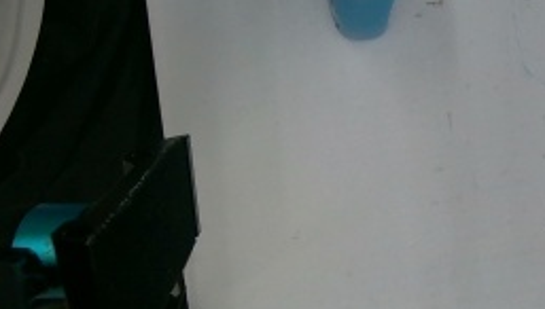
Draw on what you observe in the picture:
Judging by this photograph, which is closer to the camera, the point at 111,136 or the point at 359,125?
the point at 359,125

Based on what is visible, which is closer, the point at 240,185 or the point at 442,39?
the point at 442,39

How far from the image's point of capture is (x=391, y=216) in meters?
0.371

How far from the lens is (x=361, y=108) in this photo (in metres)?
0.371

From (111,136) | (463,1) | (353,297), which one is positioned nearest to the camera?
(463,1)

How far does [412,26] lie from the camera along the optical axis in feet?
1.181

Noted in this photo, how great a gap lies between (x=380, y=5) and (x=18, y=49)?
0.920 feet

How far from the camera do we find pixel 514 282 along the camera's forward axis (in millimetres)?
356

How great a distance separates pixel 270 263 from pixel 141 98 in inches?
7.00

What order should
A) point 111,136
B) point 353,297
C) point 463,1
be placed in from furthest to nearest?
point 111,136
point 353,297
point 463,1

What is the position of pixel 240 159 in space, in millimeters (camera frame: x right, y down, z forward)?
(-25, 4, 392)

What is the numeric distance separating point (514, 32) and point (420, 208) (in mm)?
161

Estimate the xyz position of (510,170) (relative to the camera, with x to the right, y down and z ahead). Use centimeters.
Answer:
(19.1, 1.3, 35.2)

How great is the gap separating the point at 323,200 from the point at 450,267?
117 mm

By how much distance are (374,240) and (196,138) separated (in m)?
0.171

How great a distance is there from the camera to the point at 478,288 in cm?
36.2

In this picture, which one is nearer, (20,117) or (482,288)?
(482,288)

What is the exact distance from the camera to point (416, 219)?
1.206 ft

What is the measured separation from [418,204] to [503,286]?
0.096 m

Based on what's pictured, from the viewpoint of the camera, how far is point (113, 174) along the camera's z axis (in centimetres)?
40.8

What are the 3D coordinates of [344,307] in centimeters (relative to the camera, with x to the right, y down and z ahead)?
(6.0, 12.7, 38.2)

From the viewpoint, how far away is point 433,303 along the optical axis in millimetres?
369

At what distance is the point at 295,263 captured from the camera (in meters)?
0.388
